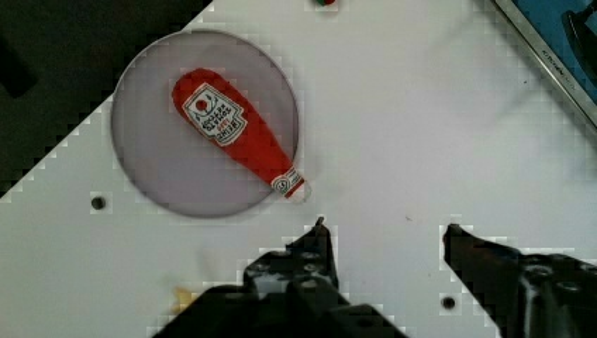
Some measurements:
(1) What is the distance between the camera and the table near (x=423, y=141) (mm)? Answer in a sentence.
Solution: Along the camera's viewing axis, the table near (x=423, y=141) is 582 millimetres out.
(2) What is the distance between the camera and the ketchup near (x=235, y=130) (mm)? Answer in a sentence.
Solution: Along the camera's viewing axis, the ketchup near (x=235, y=130) is 529 millimetres out.
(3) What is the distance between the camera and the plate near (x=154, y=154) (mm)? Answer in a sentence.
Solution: Along the camera's viewing axis, the plate near (x=154, y=154) is 559 millimetres out.
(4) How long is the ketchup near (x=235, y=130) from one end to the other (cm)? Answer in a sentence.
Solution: Judging from the image, the ketchup near (x=235, y=130) is about 21.6 centimetres long.
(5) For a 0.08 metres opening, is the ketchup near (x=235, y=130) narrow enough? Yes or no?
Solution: yes
